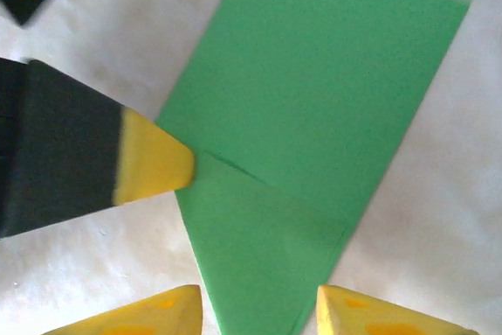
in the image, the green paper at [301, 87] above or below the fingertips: above
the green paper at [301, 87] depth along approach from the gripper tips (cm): 9.6
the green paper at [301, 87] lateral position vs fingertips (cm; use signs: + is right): +2.1
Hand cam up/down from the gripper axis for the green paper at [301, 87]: up
